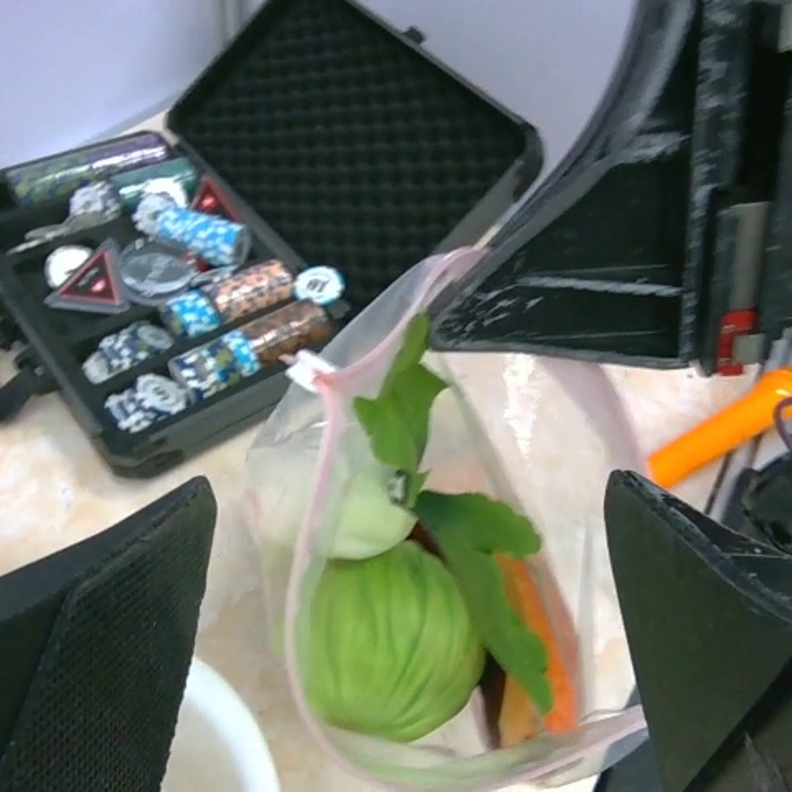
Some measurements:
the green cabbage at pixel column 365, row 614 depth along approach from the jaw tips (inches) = 1.0
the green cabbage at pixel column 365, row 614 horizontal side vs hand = left
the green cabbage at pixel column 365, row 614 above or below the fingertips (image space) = below
